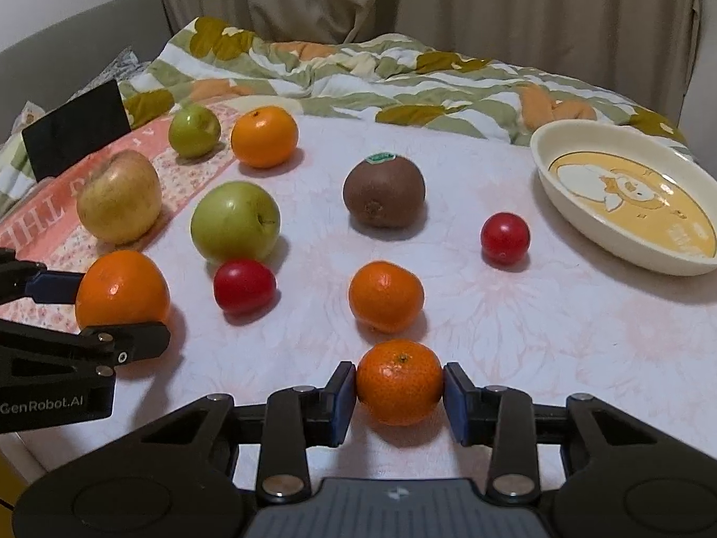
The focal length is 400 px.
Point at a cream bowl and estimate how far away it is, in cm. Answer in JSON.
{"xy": [627, 190], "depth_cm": 29.6}
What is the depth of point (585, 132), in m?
0.328
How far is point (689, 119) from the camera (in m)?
0.967
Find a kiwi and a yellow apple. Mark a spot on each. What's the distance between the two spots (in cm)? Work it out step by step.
Kiwi: at (384, 192), depth ≈ 23.7 cm
Yellow apple: at (120, 200), depth ≈ 21.9 cm
Difference in the image plane ≈ 18.3 cm
Depth difference = 23.7 - 21.9 = 1.8 cm
Straight-line distance = √(difference in the image plane² + depth difference²) = √(18.3² + 1.8²) = 18.4 cm
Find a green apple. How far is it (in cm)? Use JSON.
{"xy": [237, 219], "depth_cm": 20.4}
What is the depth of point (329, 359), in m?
0.191
